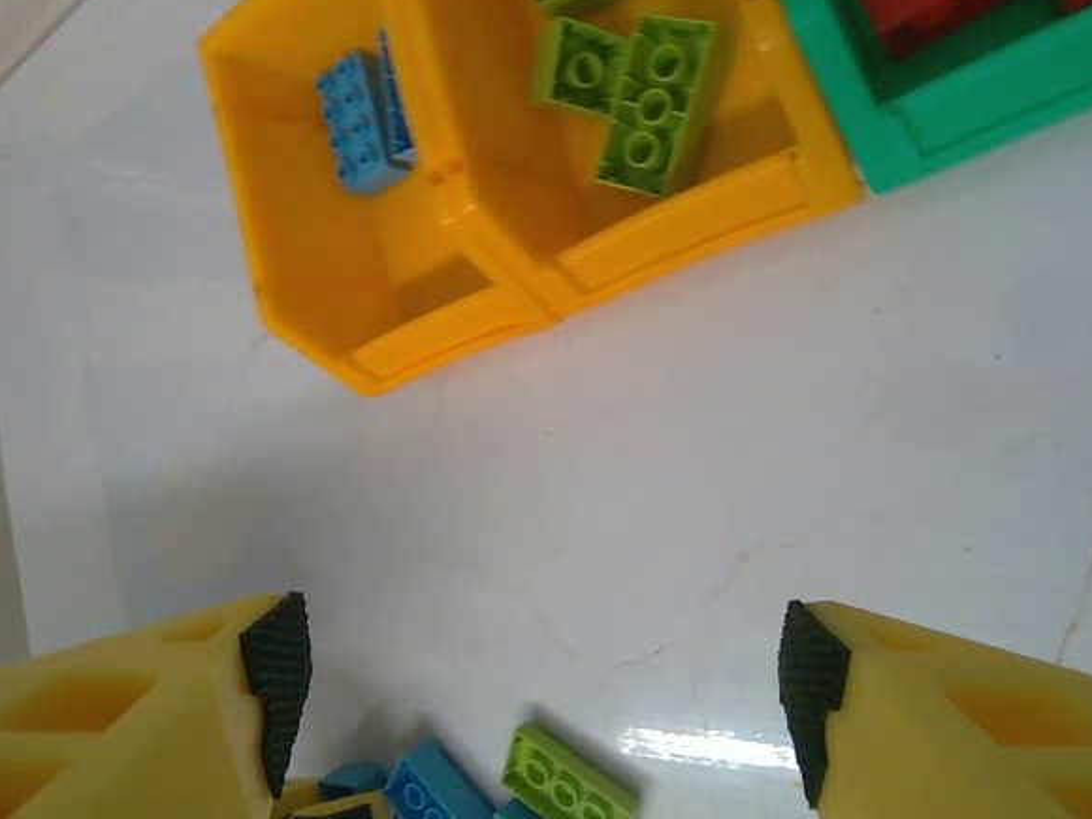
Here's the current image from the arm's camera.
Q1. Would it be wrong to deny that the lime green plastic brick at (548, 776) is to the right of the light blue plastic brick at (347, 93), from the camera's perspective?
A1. Yes

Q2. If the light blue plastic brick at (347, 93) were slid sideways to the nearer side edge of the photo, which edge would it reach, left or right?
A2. Left

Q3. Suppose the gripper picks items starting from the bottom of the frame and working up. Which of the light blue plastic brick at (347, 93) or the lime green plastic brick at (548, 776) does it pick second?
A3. The light blue plastic brick

